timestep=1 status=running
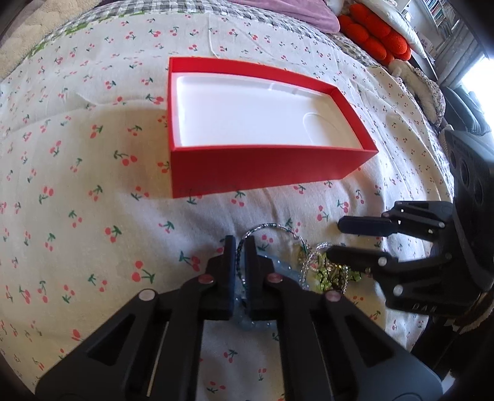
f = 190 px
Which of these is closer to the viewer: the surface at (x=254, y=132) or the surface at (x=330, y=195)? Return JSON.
{"estimate": "surface at (x=254, y=132)"}
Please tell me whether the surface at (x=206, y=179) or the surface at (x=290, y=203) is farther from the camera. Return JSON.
{"estimate": "surface at (x=290, y=203)"}
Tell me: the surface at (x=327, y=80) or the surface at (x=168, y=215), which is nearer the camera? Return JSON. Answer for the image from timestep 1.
{"estimate": "surface at (x=168, y=215)"}
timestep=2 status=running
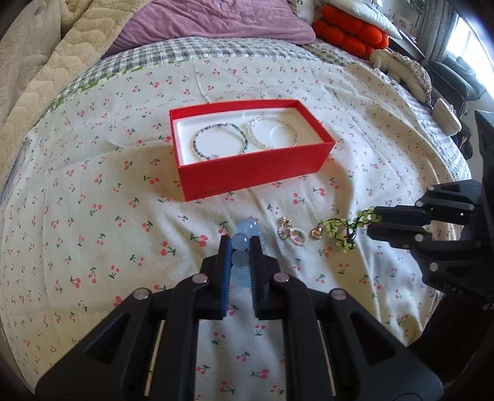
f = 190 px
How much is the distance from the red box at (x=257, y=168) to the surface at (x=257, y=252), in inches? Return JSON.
{"estimate_in": 4.2}
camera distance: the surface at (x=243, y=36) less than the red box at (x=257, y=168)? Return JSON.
{"estimate": false}
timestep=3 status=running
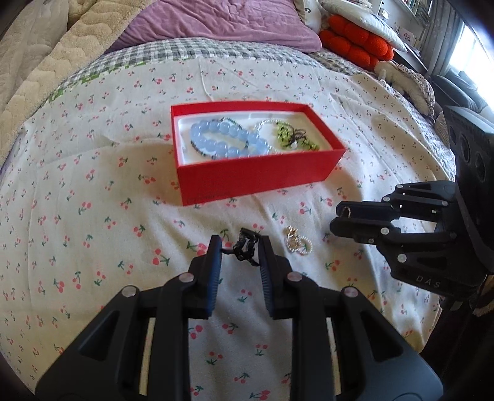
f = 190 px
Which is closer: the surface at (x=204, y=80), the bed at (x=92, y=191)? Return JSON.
{"estimate": "bed at (x=92, y=191)"}
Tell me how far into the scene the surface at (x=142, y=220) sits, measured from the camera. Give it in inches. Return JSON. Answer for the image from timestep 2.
{"estimate_in": 6.9}
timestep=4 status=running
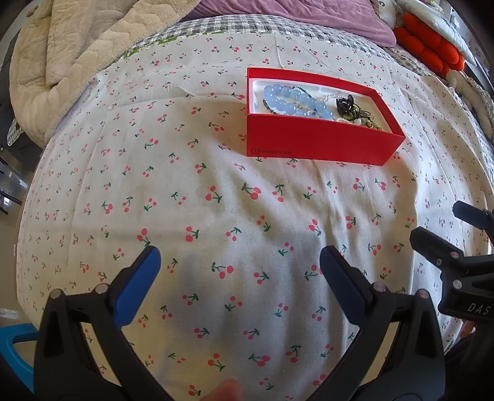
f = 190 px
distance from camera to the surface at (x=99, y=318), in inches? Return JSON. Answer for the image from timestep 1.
{"estimate_in": 3.0}
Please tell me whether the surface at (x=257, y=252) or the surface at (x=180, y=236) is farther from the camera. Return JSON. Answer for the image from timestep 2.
{"estimate": "surface at (x=180, y=236)"}
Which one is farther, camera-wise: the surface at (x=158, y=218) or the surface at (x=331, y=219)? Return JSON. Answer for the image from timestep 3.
{"estimate": "surface at (x=331, y=219)"}
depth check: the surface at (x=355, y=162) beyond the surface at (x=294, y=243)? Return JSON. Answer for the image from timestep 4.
{"estimate": true}
